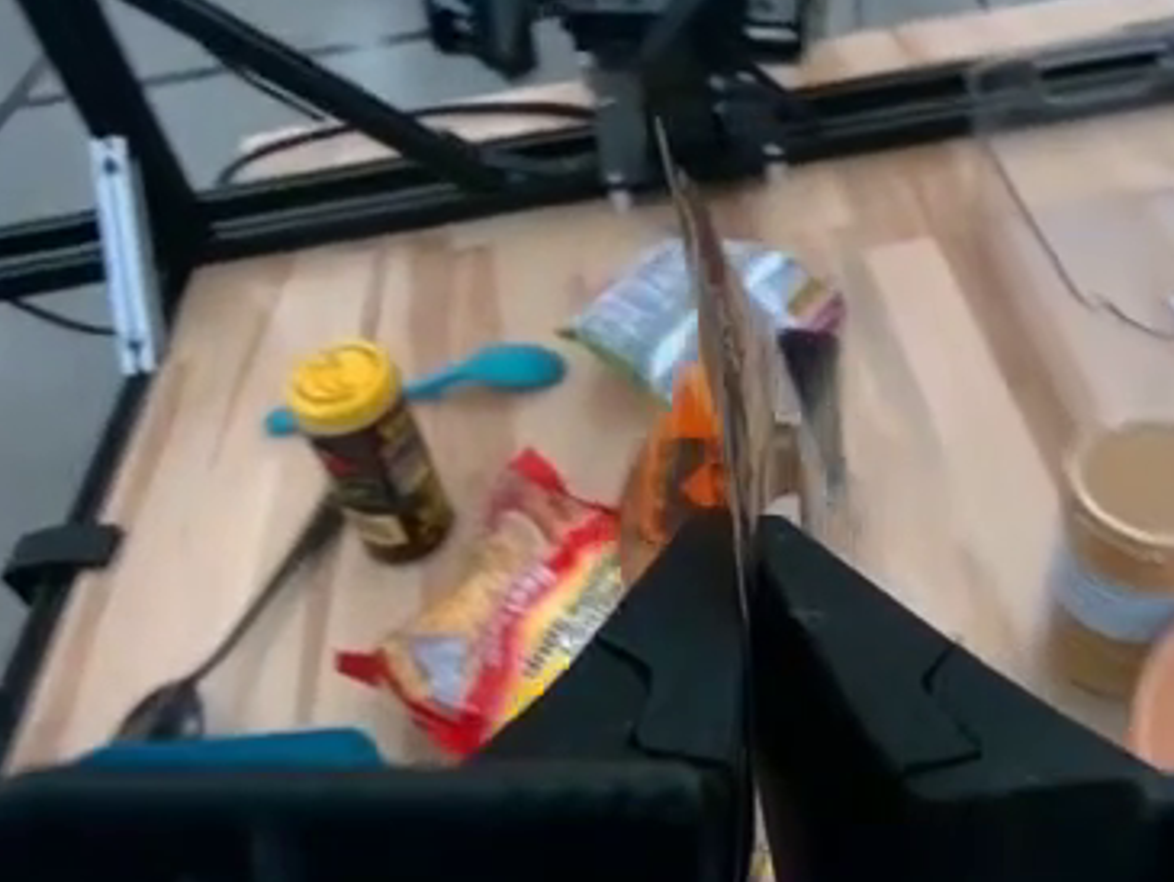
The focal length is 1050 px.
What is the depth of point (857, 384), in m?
0.569
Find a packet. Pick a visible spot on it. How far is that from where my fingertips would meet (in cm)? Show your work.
Where the fingertips would meet: at (749, 555), depth ~ 10.9 cm
Packet: at (471, 661), depth ~ 42.7 cm
Ahead = object depth - fingertip depth = 42.7 - 10.9 = 31.8 cm
Right of the fingertips ~ -8.3 cm
Down from the fingertips ~ 9.8 cm
Distance = sqrt(ahead**2 + right**2 + down**2) = sqrt(31.8**2 + (-8.3)**2 + 9.8**2) = 34.3 cm
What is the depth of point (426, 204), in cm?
73.3
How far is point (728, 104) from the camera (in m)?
0.720
